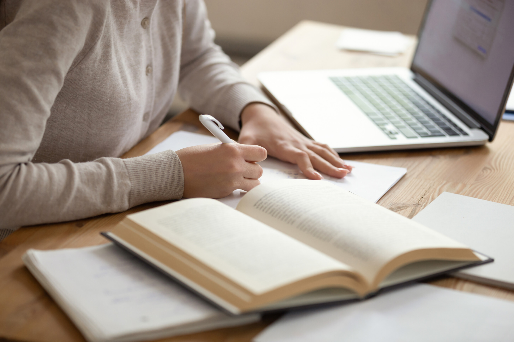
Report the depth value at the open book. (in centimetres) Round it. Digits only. 57
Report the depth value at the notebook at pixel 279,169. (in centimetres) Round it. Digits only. 80
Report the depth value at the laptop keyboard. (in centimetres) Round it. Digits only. 94
